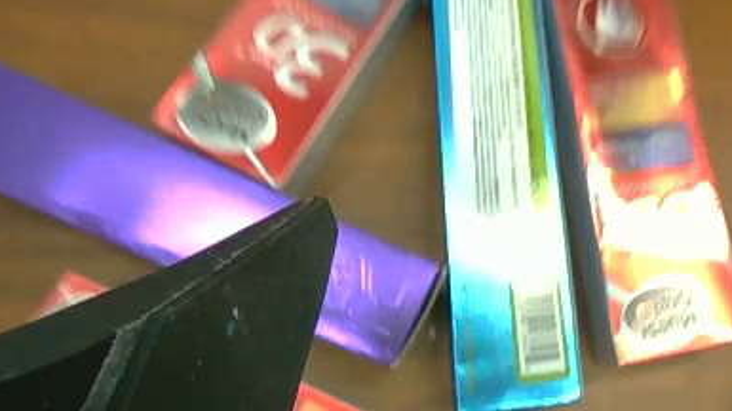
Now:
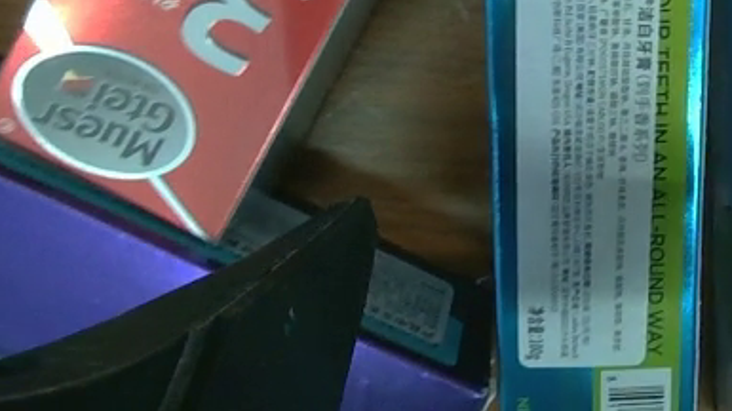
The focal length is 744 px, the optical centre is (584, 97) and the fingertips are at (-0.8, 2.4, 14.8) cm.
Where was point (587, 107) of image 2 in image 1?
[489, 105]
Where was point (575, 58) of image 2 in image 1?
[481, 81]
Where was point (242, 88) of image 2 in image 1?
[305, 105]
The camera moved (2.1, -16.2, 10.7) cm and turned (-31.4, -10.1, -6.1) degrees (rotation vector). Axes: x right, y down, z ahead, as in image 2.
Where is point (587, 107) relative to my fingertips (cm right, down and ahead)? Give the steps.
In image 1: (489, 105)
Lens distortion: small
With the camera's turn undone = (489, 105) rotated by (31.4, 10.1, 6.1) degrees = (644, -350)
Shift in y = -350 - 107 = -457 px
Pixels from centre = -350 - 97 = -447 px
Depth = (focal length * move down - pixels from centre * move ahead) / shift = (744 * (-16.2) - (-447) * 10.7) / (-457) = (-12052.8 - (-4782.9)) / (-457) = -7269.9 / (-457) = 15.9 cm
Right of the camera = (x - centre x) * depth / focal length = (587 - 584) * 15.9 / 744 = 0.1 cm
Down from the camera = (y - centre y) * depth / focal length = (107 - 97) * 15.9 / 744 = 0.2 cm
Offset = (right, down, depth) - fingertips = (0.1, 0.2, 15.9) - (-0.8, 2.4, 14.8) = (0.9, -2.2, 1.1) cm
Would the fingertips close on that exact spot? no
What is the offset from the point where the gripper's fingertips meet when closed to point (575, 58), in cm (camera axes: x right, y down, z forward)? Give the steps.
In image 1: (481, 81)
Lens distortion: small
With the camera's turn undone = (481, 81) rotated by (31.4, 10.1, 6.1) degrees = (637, -383)
Shift in y = -383 - 58 = -441 px
Pixels from centre = -383 - 97 = -480 px
Depth = (focal length * move down - pixels from centre * move ahead) / shift = (744 * (-16.2) - (-480) * 10.7) / (-441) = (-12052.8 - (-5136)) / (-441) = -6916.8 / (-441) = 15.7 cm
Right of the camera = (x - centre x) * depth / focal length = (575 - 584) * 15.7 / 744 = -0.2 cm
Down from the camera = (y - centre y) * depth / focal length = (58 - 97) * 15.7 / 744 = -0.8 cm
Offset = (right, down, depth) - fingertips = (-0.2, -0.8, 15.7) - (-0.8, 2.4, 14.8) = (0.6, -3.2, 0.9) cm
Would the fingertips close on that exact spot? no
